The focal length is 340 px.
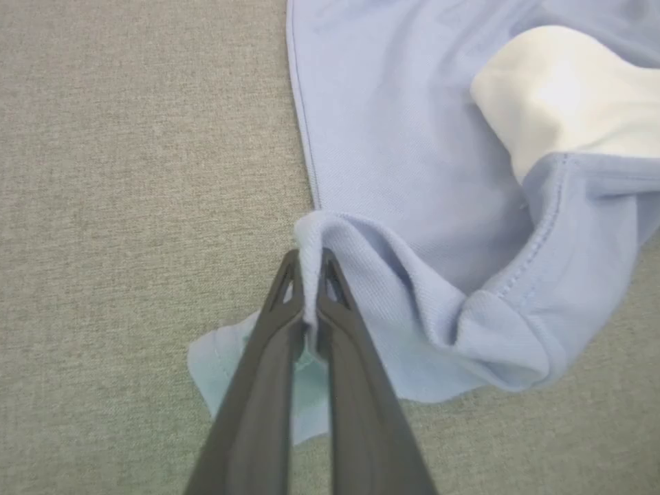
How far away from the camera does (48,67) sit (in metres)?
0.162

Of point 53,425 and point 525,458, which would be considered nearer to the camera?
point 53,425

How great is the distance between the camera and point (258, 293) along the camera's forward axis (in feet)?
0.458

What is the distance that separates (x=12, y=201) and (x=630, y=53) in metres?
0.340

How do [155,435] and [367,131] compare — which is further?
[367,131]

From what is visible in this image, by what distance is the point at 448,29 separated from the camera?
0.199 m

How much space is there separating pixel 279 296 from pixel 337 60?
15.5 centimetres

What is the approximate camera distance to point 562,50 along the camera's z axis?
0.150 meters

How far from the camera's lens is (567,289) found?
114 mm

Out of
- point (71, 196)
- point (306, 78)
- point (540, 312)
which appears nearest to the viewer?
point (540, 312)

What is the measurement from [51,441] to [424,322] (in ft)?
0.464

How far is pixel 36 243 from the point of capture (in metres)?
0.131

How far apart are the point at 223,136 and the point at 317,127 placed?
47 mm

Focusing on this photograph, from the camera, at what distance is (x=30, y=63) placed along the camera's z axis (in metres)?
0.161

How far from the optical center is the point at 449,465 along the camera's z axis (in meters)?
0.137

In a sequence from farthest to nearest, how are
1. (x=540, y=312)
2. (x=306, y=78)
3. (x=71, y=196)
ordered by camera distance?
1. (x=306, y=78)
2. (x=71, y=196)
3. (x=540, y=312)

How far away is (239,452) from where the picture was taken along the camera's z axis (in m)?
0.052

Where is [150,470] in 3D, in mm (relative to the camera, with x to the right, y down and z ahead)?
(-66, 83, 118)

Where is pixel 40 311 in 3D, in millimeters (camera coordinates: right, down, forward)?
(-118, 26, 124)

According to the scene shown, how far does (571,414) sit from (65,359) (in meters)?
0.210

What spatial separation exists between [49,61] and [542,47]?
25.1 centimetres

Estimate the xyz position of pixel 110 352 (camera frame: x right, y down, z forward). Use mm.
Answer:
(-87, 42, 125)
